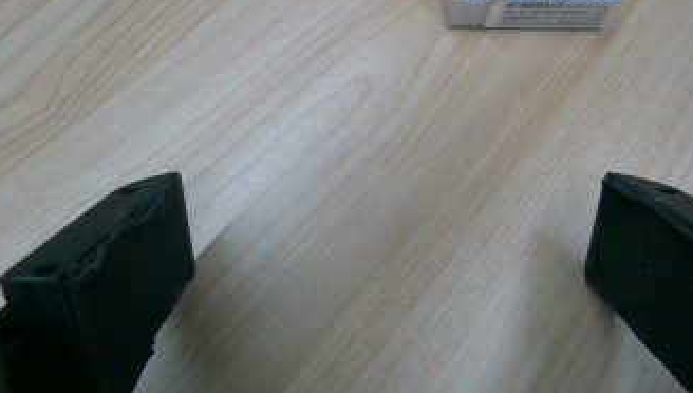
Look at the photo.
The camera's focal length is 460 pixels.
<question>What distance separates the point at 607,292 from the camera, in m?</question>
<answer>approx. 0.087 m</answer>
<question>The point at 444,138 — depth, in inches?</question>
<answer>approx. 4.4 in</answer>
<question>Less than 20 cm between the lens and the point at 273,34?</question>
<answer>yes</answer>
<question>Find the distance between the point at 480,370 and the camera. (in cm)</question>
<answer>approx. 8.9 cm</answer>
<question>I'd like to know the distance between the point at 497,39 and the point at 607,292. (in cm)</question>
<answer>approx. 7.3 cm</answer>
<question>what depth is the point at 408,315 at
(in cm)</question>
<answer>approx. 9.4 cm</answer>
